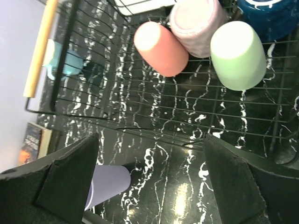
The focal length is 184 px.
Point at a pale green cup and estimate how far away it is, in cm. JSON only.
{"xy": [238, 55], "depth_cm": 21.9}
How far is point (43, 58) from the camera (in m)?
0.364
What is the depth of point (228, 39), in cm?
21.3
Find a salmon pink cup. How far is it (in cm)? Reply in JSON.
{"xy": [161, 49], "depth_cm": 31.1}
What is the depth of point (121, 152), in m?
0.464
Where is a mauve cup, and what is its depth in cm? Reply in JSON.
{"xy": [196, 21], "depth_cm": 28.6}
